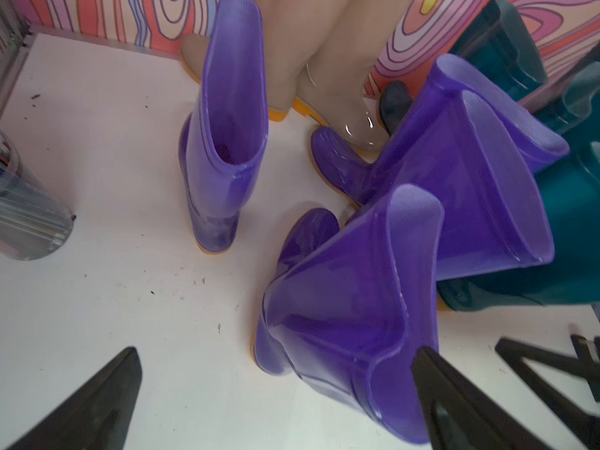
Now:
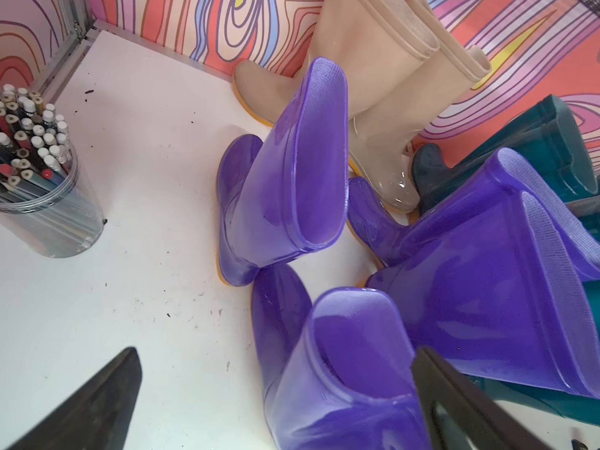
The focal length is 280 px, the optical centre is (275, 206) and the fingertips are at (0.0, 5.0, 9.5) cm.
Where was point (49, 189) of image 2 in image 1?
out of view
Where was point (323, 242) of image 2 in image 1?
[246, 161]
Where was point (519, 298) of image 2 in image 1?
[470, 193]
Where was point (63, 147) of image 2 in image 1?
out of view
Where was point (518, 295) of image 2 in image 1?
[469, 192]
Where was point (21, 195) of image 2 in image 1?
out of view
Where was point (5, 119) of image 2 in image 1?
out of view
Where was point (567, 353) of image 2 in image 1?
[513, 228]
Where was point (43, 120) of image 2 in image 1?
out of view
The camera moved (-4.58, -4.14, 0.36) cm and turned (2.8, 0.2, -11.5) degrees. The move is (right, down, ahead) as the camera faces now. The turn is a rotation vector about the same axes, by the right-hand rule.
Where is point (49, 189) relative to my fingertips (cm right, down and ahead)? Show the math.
In image 1: out of view, so can't triangulate
Depth by eye: about 23.2 cm
Right of the camera = (x - centre x) * depth / focal length = (49 - 275) * 23.2 / 280 = -18.7 cm
Down from the camera = (y - centre y) * depth / focal length = (189 - 206) * 23.2 / 280 = -1.4 cm
Offset = (right, down, depth) - fingertips = (-18.7, -1.4, 23.2) - (0.0, 5.0, 9.5) = (-18.7, -6.4, 13.7) cm
Between the fingers? no
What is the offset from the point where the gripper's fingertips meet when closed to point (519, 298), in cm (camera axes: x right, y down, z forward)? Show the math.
In image 1: (470, 193)
Lens distortion: small, but non-square pixels can throw off triangulation
Depth by eye: about 24.9 cm
Right of the camera: about 21.8 cm
Down from the camera: about 7.7 cm
Offset = (right, down, depth) - fingertips = (21.8, 7.7, 24.9) - (0.0, 5.0, 9.5) = (21.8, 2.7, 15.4) cm
Between the fingers? no
